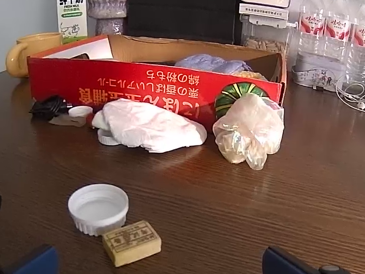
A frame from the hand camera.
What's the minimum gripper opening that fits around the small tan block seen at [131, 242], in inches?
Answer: 0.9 inches
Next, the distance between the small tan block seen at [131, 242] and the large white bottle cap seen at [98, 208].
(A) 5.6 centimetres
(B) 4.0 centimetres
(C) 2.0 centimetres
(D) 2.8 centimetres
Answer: B
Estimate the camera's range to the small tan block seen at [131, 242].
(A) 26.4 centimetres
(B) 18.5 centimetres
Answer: B
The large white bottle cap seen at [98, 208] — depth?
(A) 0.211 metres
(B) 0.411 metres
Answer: A
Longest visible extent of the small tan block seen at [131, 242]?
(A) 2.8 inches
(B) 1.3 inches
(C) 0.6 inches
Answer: B
